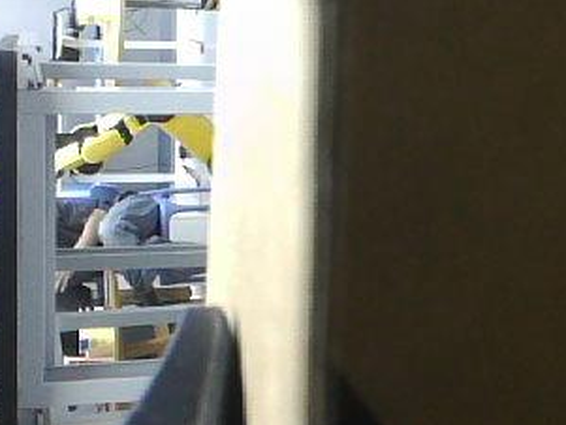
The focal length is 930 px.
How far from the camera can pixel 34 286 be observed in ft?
5.644

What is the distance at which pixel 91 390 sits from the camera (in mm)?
1979

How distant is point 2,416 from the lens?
179.0 cm

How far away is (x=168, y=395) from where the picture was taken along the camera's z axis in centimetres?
9.4

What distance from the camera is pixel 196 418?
90 mm

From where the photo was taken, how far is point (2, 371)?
1750mm

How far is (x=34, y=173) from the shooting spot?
5.471 feet

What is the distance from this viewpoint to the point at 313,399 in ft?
0.280
